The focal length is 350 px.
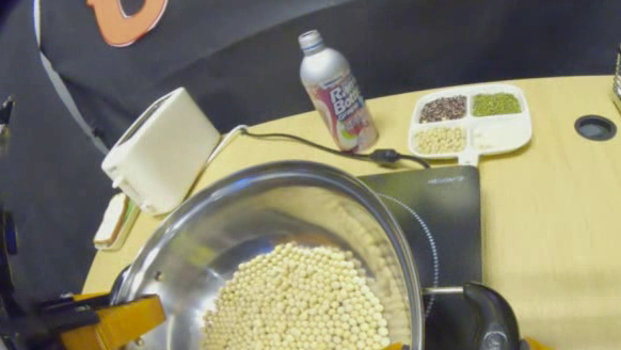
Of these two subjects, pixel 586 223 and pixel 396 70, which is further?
pixel 396 70

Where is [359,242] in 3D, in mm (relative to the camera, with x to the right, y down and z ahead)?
(32, 51, 226)

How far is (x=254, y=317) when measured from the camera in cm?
24.9

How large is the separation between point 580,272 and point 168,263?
35.7cm

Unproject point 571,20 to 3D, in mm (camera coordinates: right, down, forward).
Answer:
(403, -330, 416)

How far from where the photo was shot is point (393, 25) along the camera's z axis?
0.57 m

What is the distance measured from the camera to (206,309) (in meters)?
0.28

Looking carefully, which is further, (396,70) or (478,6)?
(396,70)

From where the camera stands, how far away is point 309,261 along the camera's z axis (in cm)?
25.8

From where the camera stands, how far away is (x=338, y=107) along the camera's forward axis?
0.43 meters

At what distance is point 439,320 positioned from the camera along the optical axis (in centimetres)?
18.3

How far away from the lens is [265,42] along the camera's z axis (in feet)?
2.25

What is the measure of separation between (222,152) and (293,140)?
20.3 cm

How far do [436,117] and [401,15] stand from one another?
26.5 centimetres

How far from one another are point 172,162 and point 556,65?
73.8cm

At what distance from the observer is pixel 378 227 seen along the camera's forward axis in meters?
0.19

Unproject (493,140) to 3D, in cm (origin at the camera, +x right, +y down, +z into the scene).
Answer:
(20.5, -4.9, 35.3)

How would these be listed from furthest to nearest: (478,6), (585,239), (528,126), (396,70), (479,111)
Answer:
(396,70) → (478,6) → (479,111) → (528,126) → (585,239)

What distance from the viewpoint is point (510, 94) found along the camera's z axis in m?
0.41

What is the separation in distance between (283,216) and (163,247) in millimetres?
122

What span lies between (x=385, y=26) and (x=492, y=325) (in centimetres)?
60.4

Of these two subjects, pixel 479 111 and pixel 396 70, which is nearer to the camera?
pixel 479 111

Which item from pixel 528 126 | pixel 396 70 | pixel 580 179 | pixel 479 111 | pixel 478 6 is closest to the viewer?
pixel 580 179
